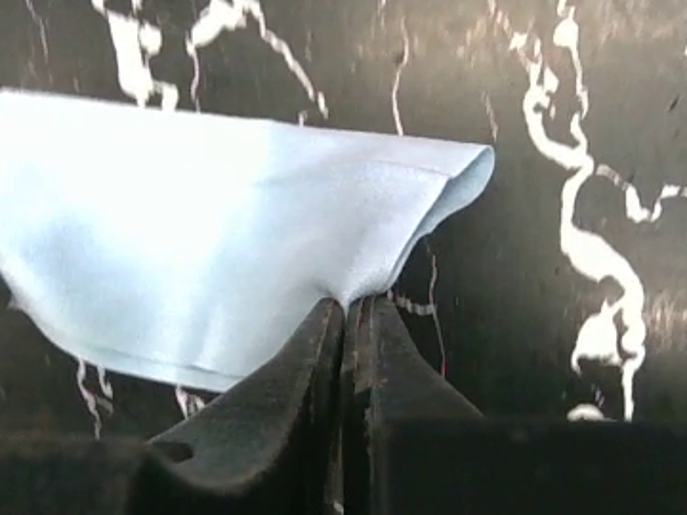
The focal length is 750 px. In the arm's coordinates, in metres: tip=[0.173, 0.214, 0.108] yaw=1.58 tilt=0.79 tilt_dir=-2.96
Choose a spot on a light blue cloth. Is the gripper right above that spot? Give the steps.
Light blue cloth: pixel (165, 245)
Going straight down, the gripper lands at: (405, 249)
Gap right in the picture ≈ -0.043 m
Gap up in the picture ≈ 0.011 m
Picture right, in the arm's axes = (cos(yaw), sin(yaw)) = (cos(1.58), sin(1.58)) = (-0.009, 1.000)
Picture up, in the arm's axes = (-sin(yaw), cos(yaw)) = (-1.000, -0.009)
Move = gap right * picture right + gap up * picture up = -0.043 * (-0.009, 1.000) + 0.011 * (-1.000, -0.009) = (-0.011, -0.043) m
Target = tip + move = (0.173, 0.214) + (-0.011, -0.043) = (0.162, 0.171) m
Length of the move = sqrt((-0.011)^2 + (-0.043)^2) = 0.044 m
Lined up (within 0.02 m)? 0.044 >= 0.02, so no
